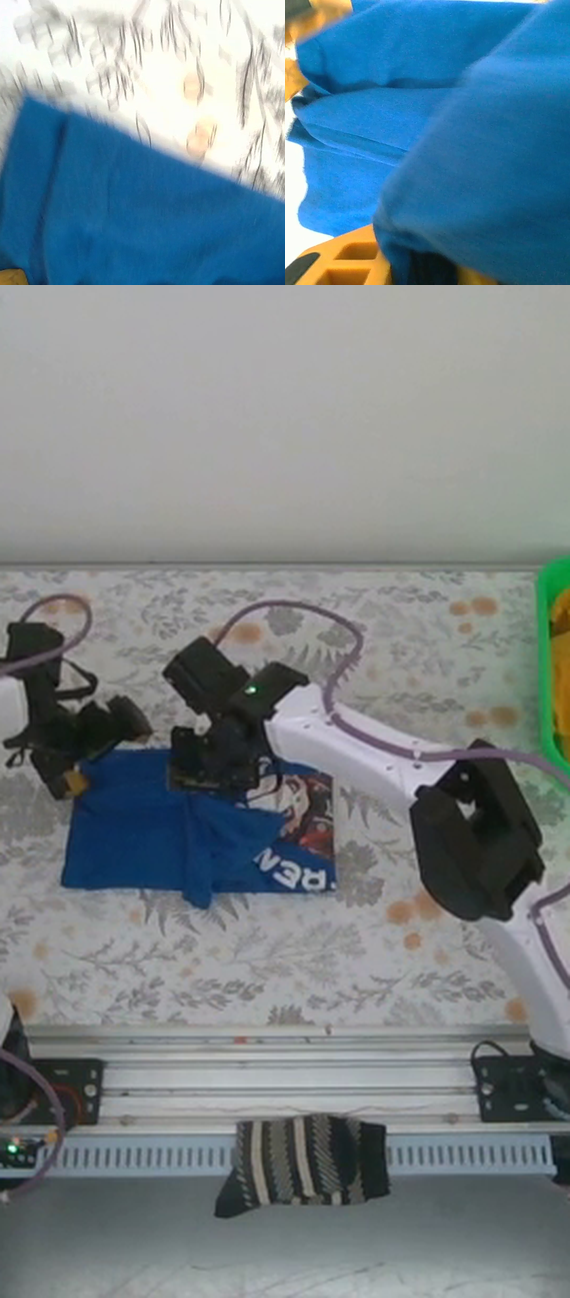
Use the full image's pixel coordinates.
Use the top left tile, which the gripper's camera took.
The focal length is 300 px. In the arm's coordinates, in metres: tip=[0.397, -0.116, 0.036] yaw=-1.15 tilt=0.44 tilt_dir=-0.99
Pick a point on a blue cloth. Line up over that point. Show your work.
Blue cloth: pixel (154, 216)
Spot straight below the gripper: (148, 247)
Gap right in the image ≈ 0.003 m
Gap up in the image ≈ 0.012 m
Image right, in the arm's axes = (cos(yaw), sin(yaw)) = (cos(-1.15), sin(-1.15)) = (0.408, -0.913)
Image up, in the arm's axes = (-sin(yaw), cos(yaw)) = (0.913, 0.408)
Move = gap right * image right + gap up * image up = 0.003 * (0.408, -0.913) + 0.012 * (0.913, 0.408) = (0.012, 0.002) m
Target = tip + move = (0.397, -0.116) + (0.012, 0.002) = (0.409, -0.114) m
Length of the move = sqrt(0.012^2 + 0.002^2) = 0.012 m
Lined up before moving (within 0.02 m)? 0.012 < 0.02, so yes
